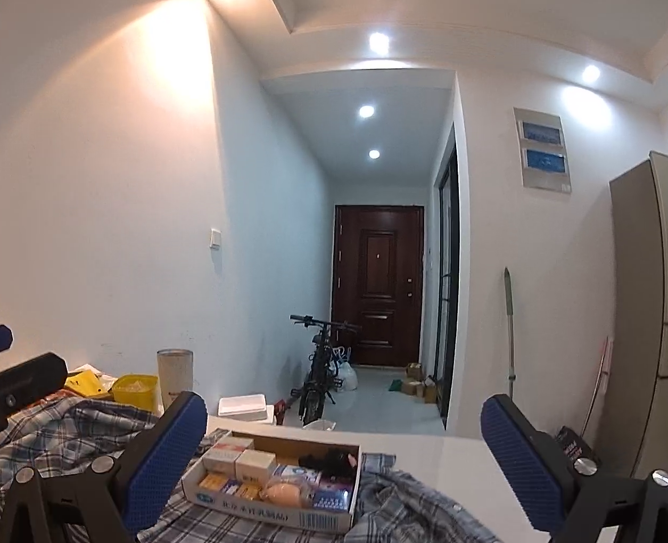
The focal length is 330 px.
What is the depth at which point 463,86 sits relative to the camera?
1618 mm

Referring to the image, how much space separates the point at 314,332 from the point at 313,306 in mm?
293

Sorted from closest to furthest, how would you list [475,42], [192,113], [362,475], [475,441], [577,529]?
[577,529], [362,475], [475,441], [192,113], [475,42]

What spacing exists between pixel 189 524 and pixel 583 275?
1.94m

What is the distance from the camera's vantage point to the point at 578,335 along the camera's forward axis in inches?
54.84

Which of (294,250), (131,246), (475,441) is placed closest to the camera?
(475,441)

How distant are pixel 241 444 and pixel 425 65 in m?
2.09

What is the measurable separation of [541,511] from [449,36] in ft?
6.77

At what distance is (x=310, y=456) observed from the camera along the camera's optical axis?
0.48 metres

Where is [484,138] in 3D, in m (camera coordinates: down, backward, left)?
(-0.754, -1.578, -0.821)

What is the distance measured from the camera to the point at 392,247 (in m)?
4.33

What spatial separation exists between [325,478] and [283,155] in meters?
2.42

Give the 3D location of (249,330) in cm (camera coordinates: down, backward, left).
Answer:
(36.7, -198.7, 53.3)

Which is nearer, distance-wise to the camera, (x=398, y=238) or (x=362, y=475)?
(x=362, y=475)

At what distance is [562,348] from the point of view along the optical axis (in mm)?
1405

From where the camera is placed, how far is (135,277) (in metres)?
1.02

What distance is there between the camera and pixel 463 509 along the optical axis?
34.8 centimetres

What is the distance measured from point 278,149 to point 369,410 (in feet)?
7.56

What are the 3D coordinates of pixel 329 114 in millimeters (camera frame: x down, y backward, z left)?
(-1307, -2496, 40)

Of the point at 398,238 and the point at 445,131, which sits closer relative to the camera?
the point at 445,131

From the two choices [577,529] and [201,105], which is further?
[201,105]

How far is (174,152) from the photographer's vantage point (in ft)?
3.92

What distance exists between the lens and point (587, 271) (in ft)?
4.62
